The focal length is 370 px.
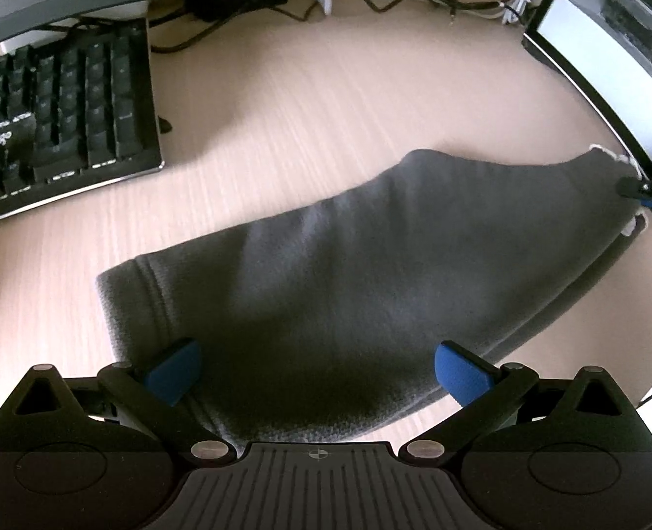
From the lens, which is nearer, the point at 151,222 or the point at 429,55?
the point at 151,222

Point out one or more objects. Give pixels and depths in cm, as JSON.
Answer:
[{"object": "grey fleece garment", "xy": [365, 274], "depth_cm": 19.5}, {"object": "pale wooden desk", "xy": [296, 93], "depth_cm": 27.0}, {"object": "black mechanical keyboard", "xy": [36, 127], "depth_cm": 16.4}]

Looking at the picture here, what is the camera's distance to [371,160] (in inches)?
9.84

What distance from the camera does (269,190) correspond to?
0.222m

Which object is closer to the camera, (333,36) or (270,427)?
(270,427)

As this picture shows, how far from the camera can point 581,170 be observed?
296 millimetres

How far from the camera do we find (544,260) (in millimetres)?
228

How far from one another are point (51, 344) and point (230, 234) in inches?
4.70

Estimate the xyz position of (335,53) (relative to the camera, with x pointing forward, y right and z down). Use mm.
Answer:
(309, 10, -202)

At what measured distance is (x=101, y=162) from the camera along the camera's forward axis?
7.26 inches

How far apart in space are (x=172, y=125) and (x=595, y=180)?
1.284 ft

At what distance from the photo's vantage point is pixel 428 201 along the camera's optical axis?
0.741ft

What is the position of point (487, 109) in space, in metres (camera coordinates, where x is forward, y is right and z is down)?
(0.318, 0.163, -0.154)

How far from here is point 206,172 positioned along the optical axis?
21.9 cm

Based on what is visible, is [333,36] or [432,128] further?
[333,36]

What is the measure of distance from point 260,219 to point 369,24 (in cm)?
30.0

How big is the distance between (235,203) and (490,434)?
18.7cm

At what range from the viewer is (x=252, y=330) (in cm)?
17.0
